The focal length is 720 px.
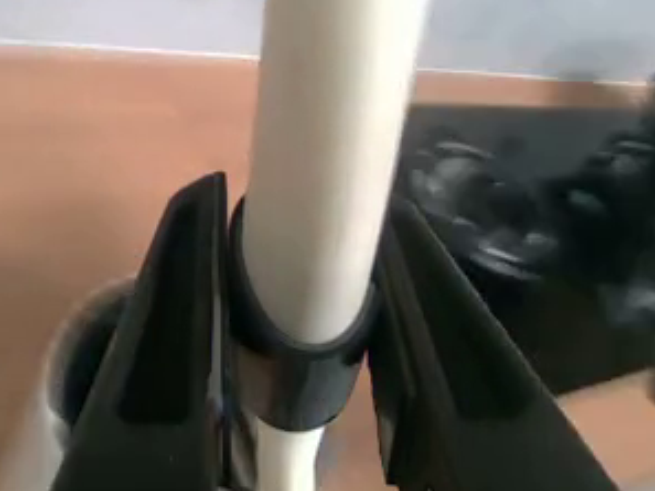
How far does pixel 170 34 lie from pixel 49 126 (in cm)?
20.4

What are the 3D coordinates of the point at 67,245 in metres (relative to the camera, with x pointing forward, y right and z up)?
(0.582, -0.220, 0.000)

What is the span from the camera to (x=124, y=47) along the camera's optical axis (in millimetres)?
770

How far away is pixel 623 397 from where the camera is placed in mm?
796

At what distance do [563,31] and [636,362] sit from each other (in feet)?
1.785

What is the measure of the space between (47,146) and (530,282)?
0.544 m

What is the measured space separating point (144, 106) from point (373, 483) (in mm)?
431

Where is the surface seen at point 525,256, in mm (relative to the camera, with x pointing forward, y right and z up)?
(859, 224, -12)

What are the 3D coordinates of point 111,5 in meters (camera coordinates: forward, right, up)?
(0.718, -0.225, 0.250)

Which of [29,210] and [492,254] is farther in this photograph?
[492,254]

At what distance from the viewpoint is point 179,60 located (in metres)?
0.804

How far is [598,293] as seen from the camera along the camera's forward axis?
89.3 centimetres

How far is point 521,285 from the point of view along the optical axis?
83.0 centimetres

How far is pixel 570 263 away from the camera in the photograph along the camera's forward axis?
90.5 cm

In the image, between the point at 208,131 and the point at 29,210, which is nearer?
the point at 29,210

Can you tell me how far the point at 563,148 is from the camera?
42.16 inches

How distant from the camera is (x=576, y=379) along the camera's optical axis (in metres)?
0.778

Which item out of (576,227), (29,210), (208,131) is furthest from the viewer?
(576,227)

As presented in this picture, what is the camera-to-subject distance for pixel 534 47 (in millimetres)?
1138

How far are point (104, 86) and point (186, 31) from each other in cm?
12.9

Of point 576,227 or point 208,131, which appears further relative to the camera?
point 576,227

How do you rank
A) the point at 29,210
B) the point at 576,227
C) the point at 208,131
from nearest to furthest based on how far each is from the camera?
the point at 29,210, the point at 208,131, the point at 576,227

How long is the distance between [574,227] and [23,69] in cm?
69.2
